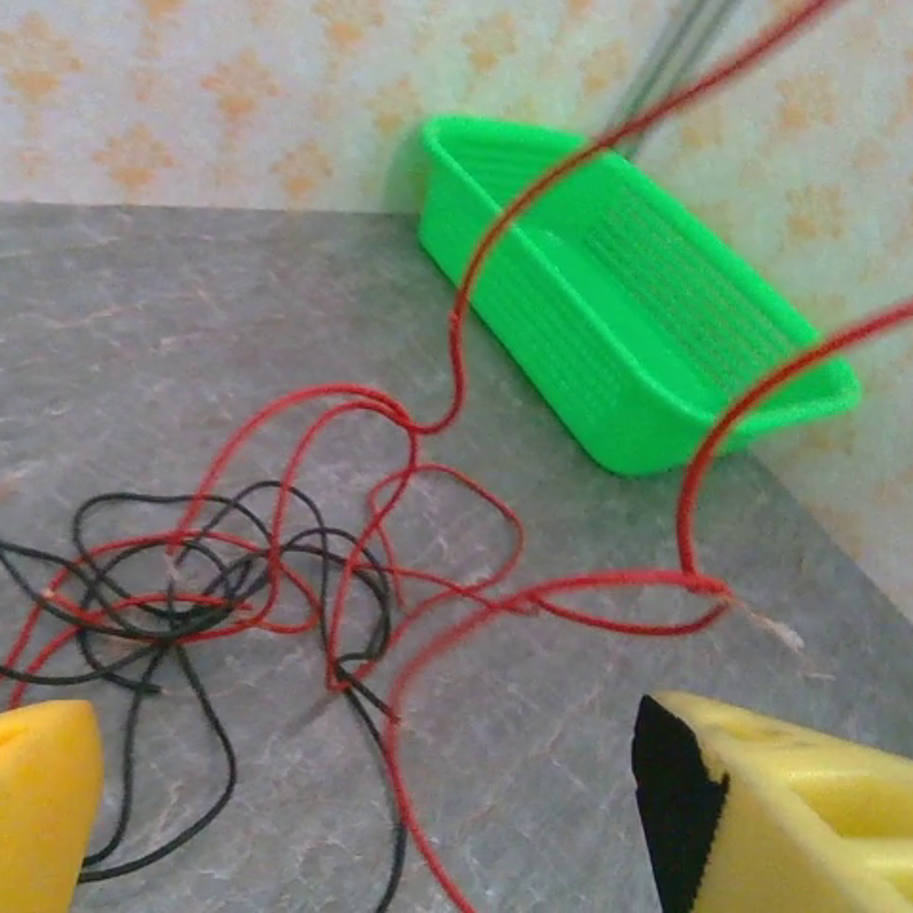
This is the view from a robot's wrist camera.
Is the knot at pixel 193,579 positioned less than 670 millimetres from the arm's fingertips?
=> Yep.
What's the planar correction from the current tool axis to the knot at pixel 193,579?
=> Left: 86 millimetres, then down: 146 millimetres.
